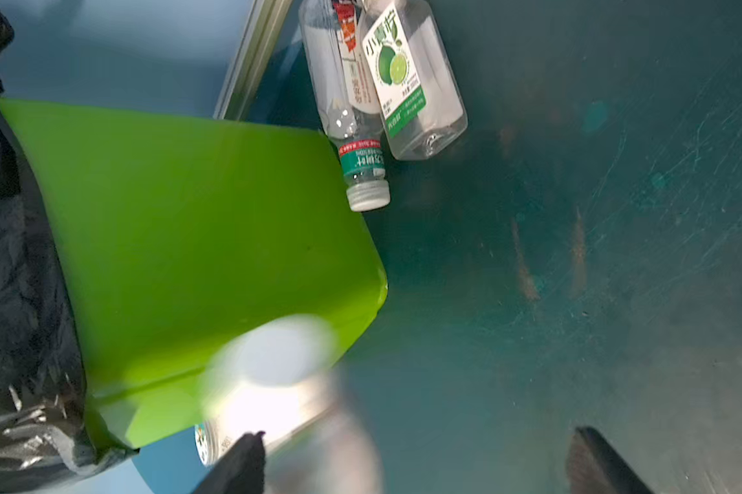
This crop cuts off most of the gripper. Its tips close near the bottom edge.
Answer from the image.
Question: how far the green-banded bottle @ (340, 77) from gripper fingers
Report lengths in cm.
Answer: The green-banded bottle @ (340, 77) is located 36.4 cm from the end effector's fingertips.

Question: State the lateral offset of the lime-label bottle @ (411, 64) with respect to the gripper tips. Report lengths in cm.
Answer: The side offset from the fingertips to the lime-label bottle @ (411, 64) works out to 1.0 cm to the right.

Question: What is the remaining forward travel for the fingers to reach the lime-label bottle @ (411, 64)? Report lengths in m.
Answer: The approach-axis offset between the TCP and the lime-label bottle @ (411, 64) is 0.297 m.

